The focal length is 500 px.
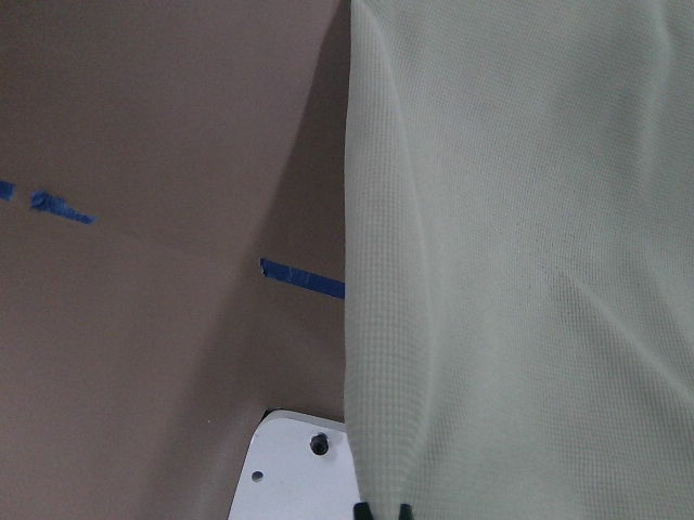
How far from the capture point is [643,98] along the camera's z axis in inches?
12.29

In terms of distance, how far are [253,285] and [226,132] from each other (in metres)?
0.09

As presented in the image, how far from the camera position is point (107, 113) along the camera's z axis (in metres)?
0.29

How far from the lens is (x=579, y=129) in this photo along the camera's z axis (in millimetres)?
307

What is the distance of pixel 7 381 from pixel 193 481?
126mm

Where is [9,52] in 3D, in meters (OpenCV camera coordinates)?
(-0.191, -0.119, 0.282)

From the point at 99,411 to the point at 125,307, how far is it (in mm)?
66

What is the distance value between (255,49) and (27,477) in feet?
0.95

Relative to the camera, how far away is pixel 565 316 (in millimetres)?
293

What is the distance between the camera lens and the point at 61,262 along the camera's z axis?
0.29 m

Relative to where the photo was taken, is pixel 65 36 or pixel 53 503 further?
pixel 53 503

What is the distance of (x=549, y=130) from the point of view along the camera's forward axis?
30.4 centimetres

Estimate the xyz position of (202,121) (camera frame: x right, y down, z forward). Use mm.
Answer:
(-85, -83, 295)

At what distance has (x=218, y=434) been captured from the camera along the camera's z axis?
0.31 m

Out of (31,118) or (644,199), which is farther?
(644,199)

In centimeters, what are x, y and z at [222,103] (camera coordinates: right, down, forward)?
(-7.3, -9.3, 29.5)

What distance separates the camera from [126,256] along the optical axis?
298 mm

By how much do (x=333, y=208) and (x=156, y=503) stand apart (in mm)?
213

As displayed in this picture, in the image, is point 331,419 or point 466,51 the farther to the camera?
point 331,419

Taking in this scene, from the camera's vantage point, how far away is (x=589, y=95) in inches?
12.12

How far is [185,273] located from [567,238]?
9.08 inches
